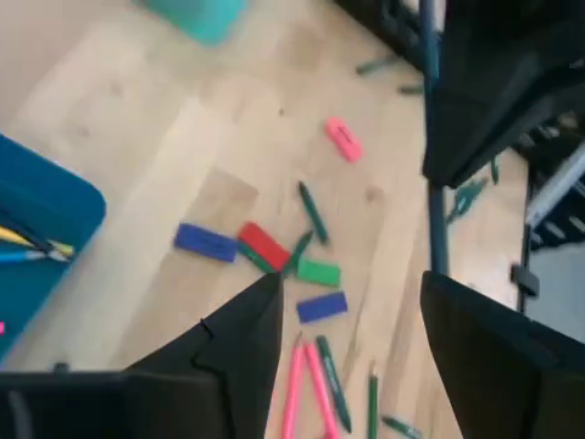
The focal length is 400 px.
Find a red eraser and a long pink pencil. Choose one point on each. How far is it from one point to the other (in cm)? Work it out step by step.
Red eraser: pixel (255, 237), depth ~ 35.5 cm
Long pink pencil: pixel (319, 378), depth ~ 35.1 cm
Difference in the image plane ~ 13.9 cm
Depth difference = 35.5 - 35.1 = 0.4 cm
Distance = sqrt(difference in the image plane**2 + depth difference**2) = sqrt(13.9**2 + 0.4**2) = 13.9 cm
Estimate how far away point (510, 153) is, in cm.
61.3
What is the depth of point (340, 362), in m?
0.369
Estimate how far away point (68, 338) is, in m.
0.270
